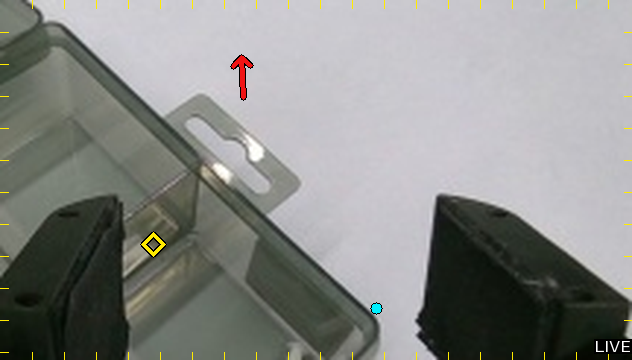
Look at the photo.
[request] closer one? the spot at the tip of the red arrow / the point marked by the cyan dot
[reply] the point marked by the cyan dot
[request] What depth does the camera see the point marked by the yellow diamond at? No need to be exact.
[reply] 7 inches
